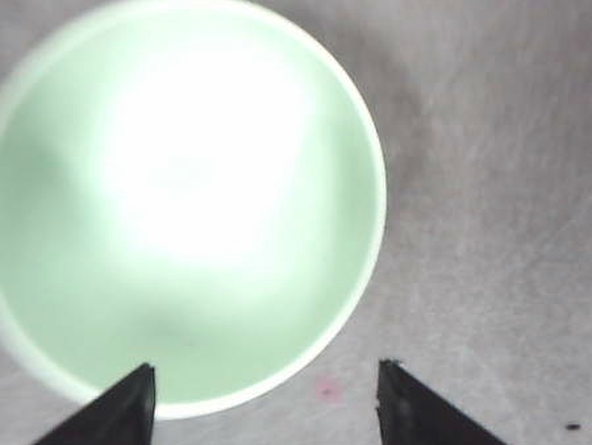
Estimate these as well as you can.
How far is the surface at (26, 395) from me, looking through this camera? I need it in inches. Roughly 9.4 in.
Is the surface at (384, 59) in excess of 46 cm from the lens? No
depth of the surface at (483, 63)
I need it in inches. It's 9.6 in away.
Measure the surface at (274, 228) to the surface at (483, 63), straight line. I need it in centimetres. Straight line: 10.6 cm.
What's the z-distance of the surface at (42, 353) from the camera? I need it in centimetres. Approximately 19.4 cm.
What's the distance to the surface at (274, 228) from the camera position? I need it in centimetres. Depth: 24.3 cm.
